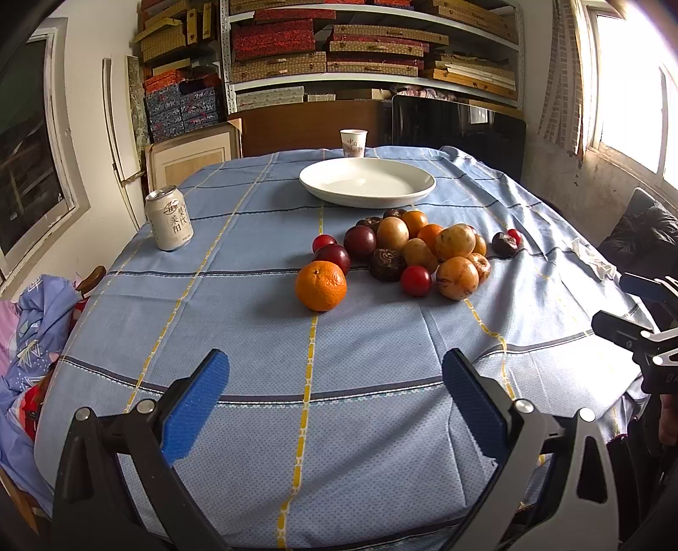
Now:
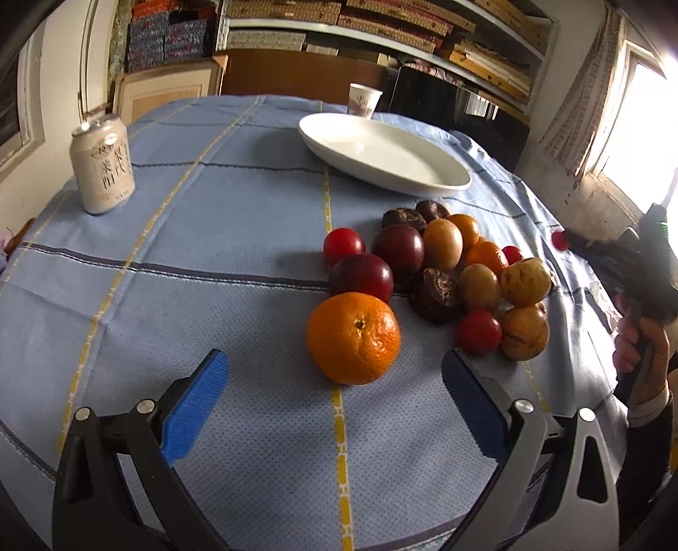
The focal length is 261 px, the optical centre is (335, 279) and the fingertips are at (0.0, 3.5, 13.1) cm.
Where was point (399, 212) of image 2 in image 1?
[366, 220]
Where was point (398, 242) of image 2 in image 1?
[356, 236]
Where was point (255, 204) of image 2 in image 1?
[274, 233]
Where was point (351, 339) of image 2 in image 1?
[311, 279]
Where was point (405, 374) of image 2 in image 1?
[359, 308]
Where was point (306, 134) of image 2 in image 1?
[305, 182]
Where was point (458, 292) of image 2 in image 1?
[400, 259]
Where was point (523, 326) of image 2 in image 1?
[446, 270]
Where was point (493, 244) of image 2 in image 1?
[436, 225]
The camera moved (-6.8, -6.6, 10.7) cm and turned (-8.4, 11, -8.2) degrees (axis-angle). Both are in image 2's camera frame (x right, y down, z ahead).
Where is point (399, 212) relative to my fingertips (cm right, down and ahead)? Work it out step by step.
In image 1: (366, 220)
Lens distortion: small
With the camera's turn undone = (366, 220) rotated by (8.4, -11, 8.2) degrees = (327, 180)
Disparity in x = 327 - 399 = -72 px
Pixels from centre = 327 - 335 = -8 px
Depth = (focal length × move right - pixels from centre × move ahead) / disparity = (261 × (-6.8) - (-8) × 10.7) / (-72) = (-1774.8 - (-85.6)) / (-72) = -1689.2 / (-72) = 23.5 cm
Right of the camera ≈ 6.1 cm
Down from the camera ≈ -6.4 cm
Offset = (right, down, depth) - fingertips = (6.1, -6.4, 23.5) - (0.0, 3.5, 13.1) = (6.1, -9.9, 10.4) cm
If I closed now, would that point be between the fingertips? no
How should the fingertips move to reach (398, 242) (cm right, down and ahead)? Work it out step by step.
In image 1: (356, 236)
Lens distortion: small
With the camera's turn undone = (356, 236) rotated by (8.4, -11, 8.2) degrees = (315, 195)
Disparity in x = 315 - 398 = -83 px
Pixels from centre = 315 - 335 = -20 px
Depth = (focal length × move right - pixels from centre × move ahead) / disparity = (261 × (-6.8) - (-20) × 10.7) / (-83) = (-1774.8 - (-214)) / (-83) = -1560.8 / (-83) = 18.8 cm
Right of the camera ≈ 4.7 cm
Down from the camera ≈ -2.7 cm
Offset = (right, down, depth) - fingertips = (4.7, -2.7, 18.8) - (0.0, 3.5, 13.1) = (4.7, -6.2, 5.7) cm
If I closed now, would that point be between the fingertips? no
